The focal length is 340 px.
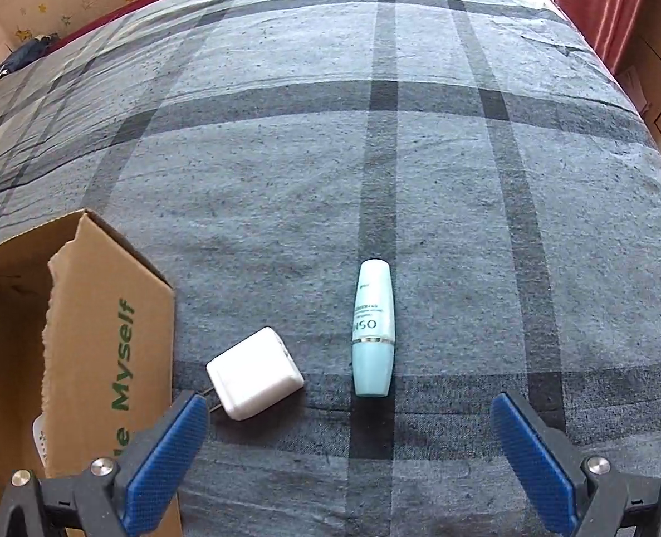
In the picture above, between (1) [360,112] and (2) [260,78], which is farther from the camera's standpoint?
(2) [260,78]

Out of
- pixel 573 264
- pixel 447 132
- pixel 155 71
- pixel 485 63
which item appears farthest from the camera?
pixel 155 71

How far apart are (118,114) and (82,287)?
1.240 feet

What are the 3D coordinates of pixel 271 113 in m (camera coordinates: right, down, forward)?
(-0.063, -0.162, 0.330)

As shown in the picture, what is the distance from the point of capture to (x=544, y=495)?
2.40 inches

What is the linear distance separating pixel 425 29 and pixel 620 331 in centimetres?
44.1

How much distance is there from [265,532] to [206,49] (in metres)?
0.587

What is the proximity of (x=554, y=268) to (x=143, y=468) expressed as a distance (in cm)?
27.1

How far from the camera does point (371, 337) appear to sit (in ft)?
0.657

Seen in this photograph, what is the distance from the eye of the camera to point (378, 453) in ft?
0.612

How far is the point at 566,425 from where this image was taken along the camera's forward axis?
0.556ft

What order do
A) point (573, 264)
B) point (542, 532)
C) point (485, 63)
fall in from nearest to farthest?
point (542, 532) < point (573, 264) < point (485, 63)

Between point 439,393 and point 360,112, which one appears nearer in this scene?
point 439,393

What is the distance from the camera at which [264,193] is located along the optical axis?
0.282 metres

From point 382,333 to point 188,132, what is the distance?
30.0 cm

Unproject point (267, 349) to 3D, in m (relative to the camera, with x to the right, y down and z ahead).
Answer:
(-0.039, 0.049, 0.204)

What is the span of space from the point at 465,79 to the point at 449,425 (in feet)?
1.156

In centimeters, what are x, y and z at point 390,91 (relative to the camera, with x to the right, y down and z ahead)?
(6.0, -18.9, 32.5)

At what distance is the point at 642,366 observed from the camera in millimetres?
172

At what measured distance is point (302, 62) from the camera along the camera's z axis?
0.370 meters

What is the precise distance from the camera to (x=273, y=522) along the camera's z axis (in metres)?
0.173

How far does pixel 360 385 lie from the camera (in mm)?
194

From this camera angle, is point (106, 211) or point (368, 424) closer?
point (368, 424)
